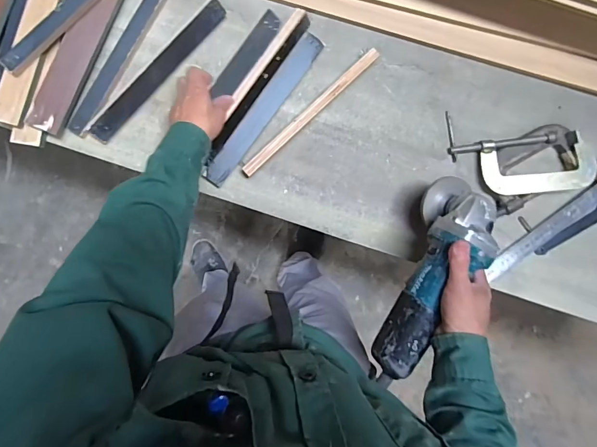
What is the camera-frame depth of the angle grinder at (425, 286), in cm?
52.3
